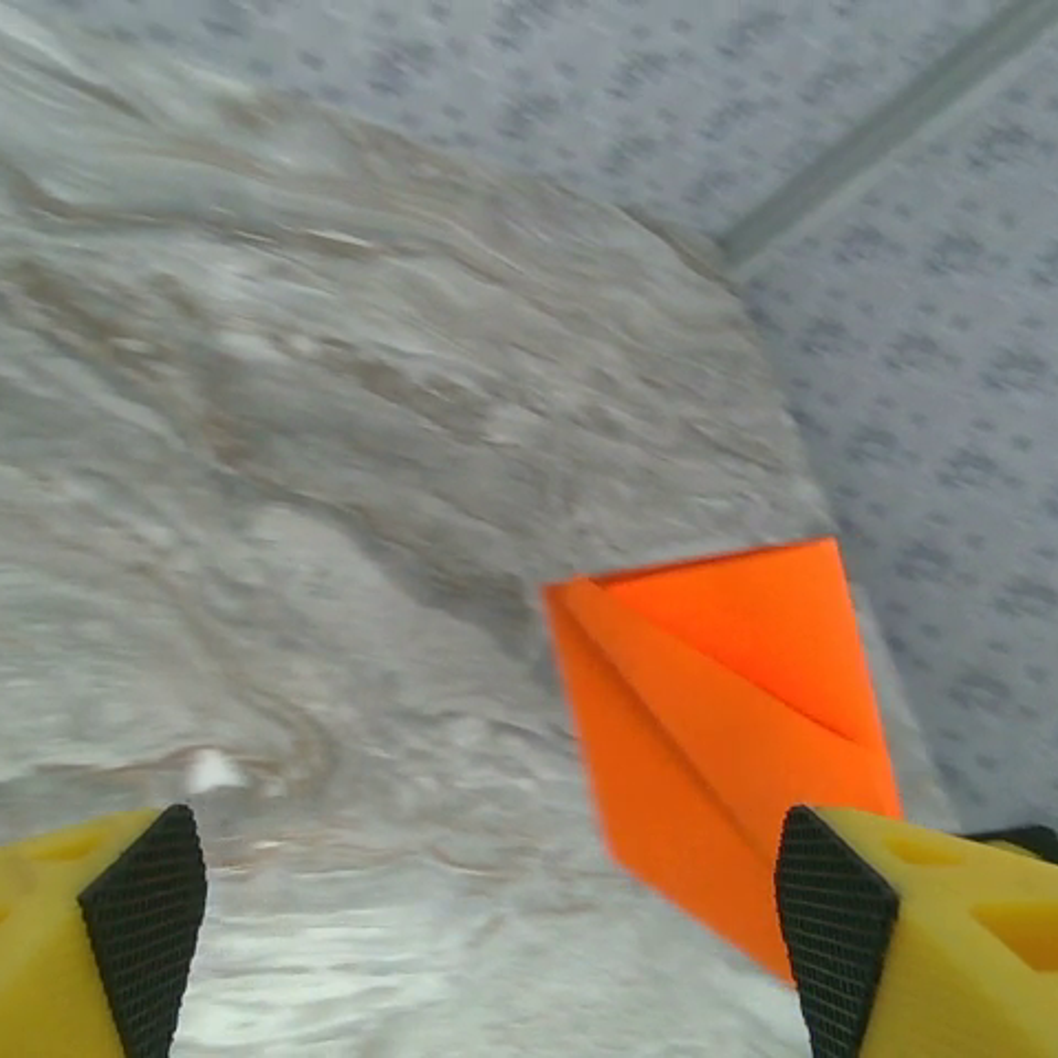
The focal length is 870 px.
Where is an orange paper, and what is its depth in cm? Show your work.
Location: (715, 673)
Edges: (689, 565), (789, 979)
Span in the image = √((789 - 689)² + (979 - 565)²) = 426 px
True span ≈ 12.8 cm
Distance = focal length · true span / span in the image = 870 · 12.8 / 426 = 26.1 cm
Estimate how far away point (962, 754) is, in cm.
72.4
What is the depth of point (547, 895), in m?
0.427
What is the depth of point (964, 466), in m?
0.727
